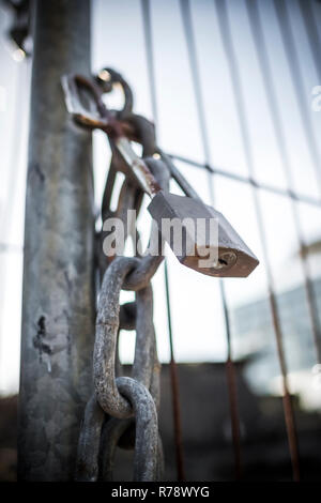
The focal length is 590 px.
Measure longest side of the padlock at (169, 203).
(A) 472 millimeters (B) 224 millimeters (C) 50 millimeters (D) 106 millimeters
(D) 106 millimeters
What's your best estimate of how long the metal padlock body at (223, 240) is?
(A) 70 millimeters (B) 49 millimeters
(B) 49 millimeters
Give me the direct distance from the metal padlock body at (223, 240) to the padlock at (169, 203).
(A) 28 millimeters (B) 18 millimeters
(A) 28 millimeters
